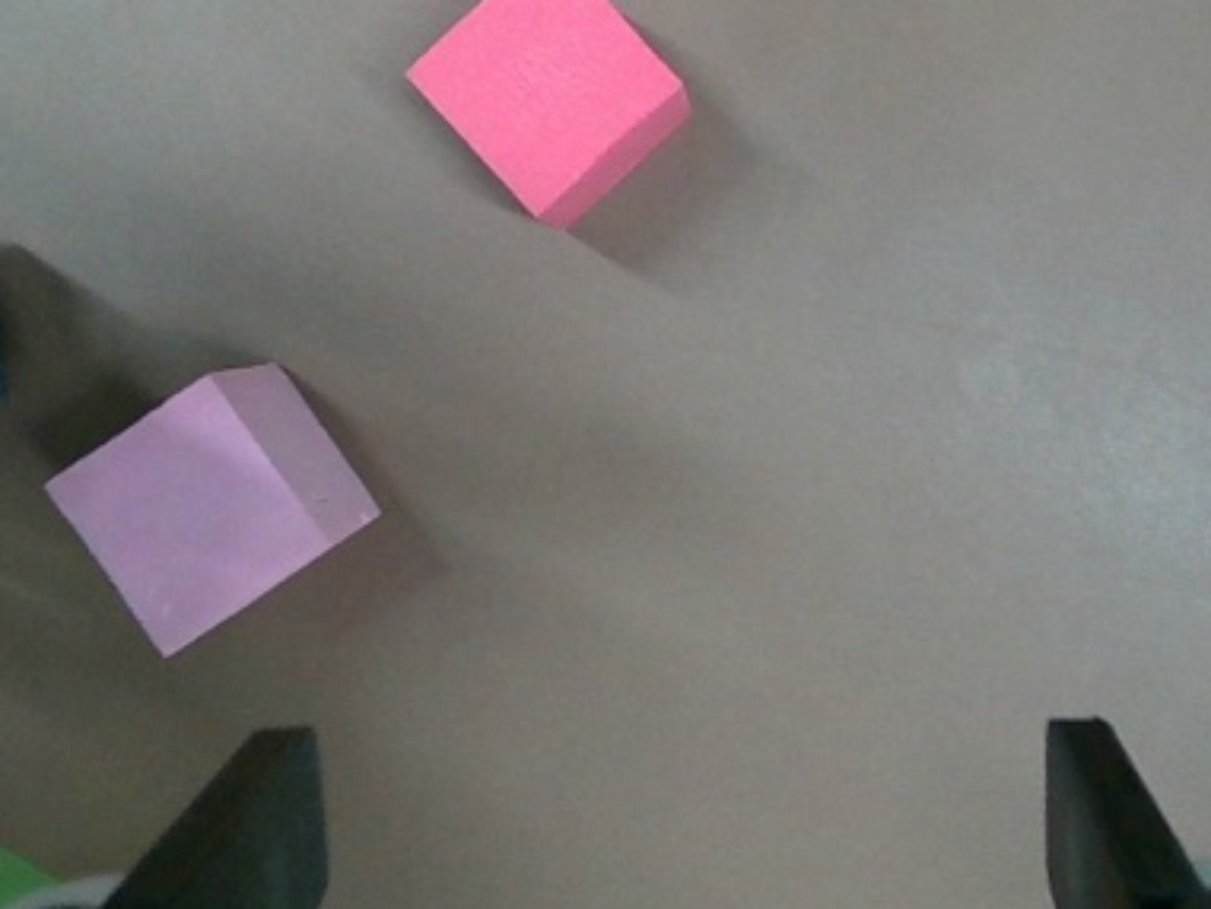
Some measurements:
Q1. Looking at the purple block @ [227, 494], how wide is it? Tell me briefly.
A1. Approximately 2.9 inches.

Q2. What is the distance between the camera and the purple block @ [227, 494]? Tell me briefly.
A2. About 14.3 inches.

